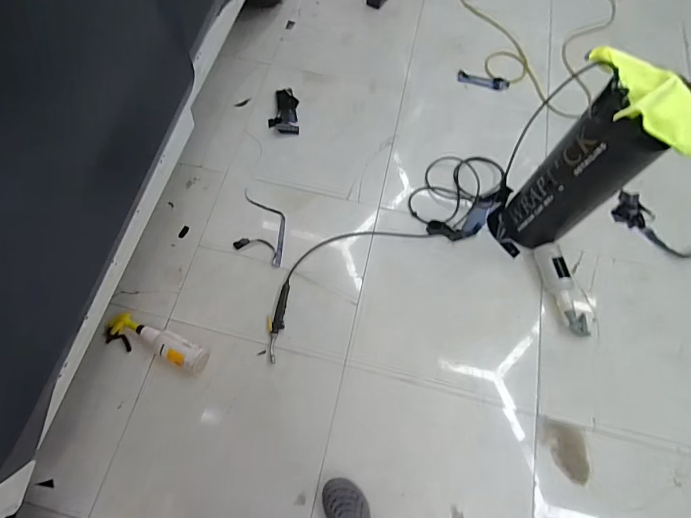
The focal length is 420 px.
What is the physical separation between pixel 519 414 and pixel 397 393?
1.227 feet

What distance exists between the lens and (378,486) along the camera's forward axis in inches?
48.53

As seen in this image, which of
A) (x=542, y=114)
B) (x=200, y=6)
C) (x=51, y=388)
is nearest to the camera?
(x=51, y=388)

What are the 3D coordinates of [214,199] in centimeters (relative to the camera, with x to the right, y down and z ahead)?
(-49.4, -22.0, 151.7)

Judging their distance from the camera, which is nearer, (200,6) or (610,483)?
(200,6)

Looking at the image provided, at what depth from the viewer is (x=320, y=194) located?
62.52 inches

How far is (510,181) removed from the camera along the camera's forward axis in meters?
1.703

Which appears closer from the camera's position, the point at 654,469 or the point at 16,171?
the point at 16,171

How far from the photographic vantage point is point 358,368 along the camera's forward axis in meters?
1.348

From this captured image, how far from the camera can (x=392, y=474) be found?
1.249 metres

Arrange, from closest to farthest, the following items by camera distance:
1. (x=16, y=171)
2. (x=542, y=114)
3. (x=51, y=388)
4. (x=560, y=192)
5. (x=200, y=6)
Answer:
1. (x=16, y=171)
2. (x=51, y=388)
3. (x=200, y=6)
4. (x=560, y=192)
5. (x=542, y=114)

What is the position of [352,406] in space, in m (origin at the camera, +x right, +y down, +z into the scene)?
(0.017, 0.456, 1.308)

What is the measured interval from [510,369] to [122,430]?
4.088 feet

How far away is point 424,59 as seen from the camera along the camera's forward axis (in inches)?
74.78

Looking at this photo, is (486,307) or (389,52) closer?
(486,307)

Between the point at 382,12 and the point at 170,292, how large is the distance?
1.613 m

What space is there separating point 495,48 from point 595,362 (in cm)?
138.5

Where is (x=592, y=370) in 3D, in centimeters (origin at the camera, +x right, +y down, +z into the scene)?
(78.0, 35.6, 142.5)

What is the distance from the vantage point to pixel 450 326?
1485mm

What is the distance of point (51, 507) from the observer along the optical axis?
3.685ft

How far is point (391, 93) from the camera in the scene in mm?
1823

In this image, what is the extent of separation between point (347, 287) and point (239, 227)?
45.1 centimetres

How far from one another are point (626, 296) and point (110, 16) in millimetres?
1689
